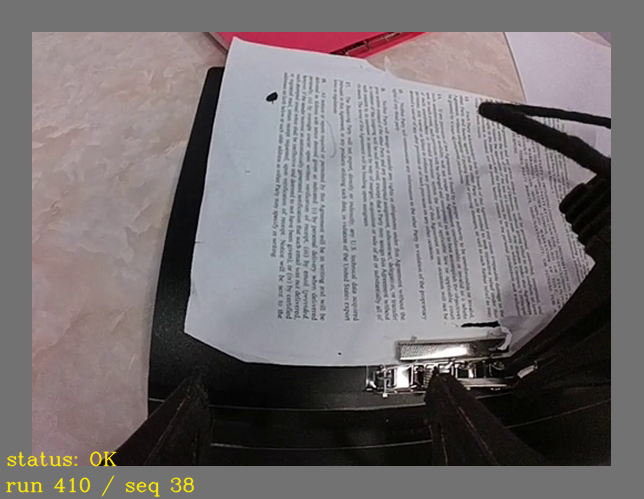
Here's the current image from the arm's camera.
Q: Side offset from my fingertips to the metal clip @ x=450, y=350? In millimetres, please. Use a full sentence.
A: The horizontal offset in the image from the tool tip to the metal clip @ x=450, y=350 is 64 mm to the right.
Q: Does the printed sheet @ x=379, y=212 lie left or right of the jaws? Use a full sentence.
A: Measured against the claw, the printed sheet @ x=379, y=212 lies right.
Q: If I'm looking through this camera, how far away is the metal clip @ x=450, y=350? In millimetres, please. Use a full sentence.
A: The depth of the metal clip @ x=450, y=350 is 184 mm.
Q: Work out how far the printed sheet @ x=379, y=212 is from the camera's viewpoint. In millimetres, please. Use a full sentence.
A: The camera depth at the printed sheet @ x=379, y=212 is 216 mm.
